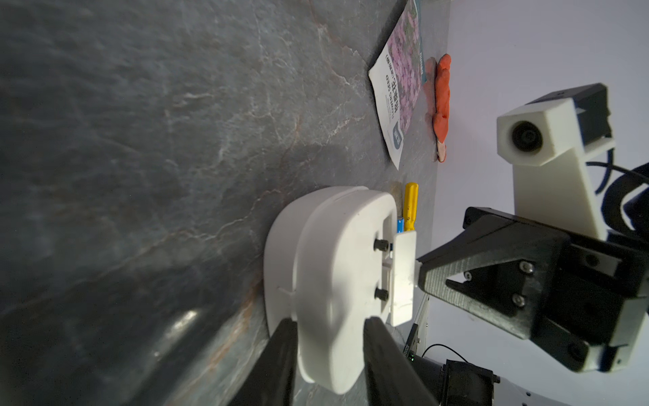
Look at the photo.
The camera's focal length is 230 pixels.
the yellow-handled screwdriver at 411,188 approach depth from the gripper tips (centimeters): 21.3
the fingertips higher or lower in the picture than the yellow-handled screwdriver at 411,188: lower
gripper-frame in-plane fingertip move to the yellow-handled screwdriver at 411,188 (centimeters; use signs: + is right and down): (11.1, 3.5)
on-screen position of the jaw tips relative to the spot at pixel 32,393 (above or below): above
